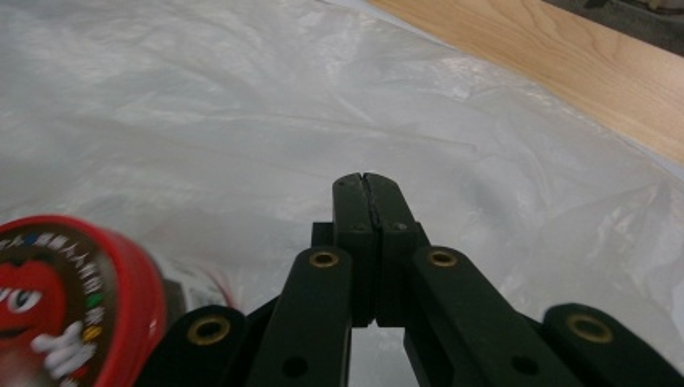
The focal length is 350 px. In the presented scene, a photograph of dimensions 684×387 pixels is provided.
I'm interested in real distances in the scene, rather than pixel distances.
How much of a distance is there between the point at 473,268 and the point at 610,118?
0.189 meters

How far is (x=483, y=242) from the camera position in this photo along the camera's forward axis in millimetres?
158

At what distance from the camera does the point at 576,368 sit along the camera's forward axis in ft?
0.167

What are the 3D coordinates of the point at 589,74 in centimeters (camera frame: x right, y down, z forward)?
(15.1, -7.2, 21.1)

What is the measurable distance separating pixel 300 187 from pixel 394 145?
0.054m

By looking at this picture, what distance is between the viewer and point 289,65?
223 millimetres

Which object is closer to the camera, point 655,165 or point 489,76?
point 655,165

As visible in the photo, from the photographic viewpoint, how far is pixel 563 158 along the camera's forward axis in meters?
0.171

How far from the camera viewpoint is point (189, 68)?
0.237m

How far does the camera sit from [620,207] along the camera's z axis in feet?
0.518

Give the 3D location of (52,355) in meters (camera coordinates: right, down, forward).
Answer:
(-0.067, 0.038, 0.081)

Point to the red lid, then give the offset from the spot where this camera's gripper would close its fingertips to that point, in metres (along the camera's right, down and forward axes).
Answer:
(68, 297), offset (-0.077, 0.019, -0.026)

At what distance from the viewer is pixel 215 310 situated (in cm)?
6.1

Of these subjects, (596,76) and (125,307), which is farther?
(596,76)

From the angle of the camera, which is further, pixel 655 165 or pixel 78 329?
pixel 655 165

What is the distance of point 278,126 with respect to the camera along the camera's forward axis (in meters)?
0.202

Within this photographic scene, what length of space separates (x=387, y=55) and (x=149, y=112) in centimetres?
15.5

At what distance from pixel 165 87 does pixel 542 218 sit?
0.236 metres
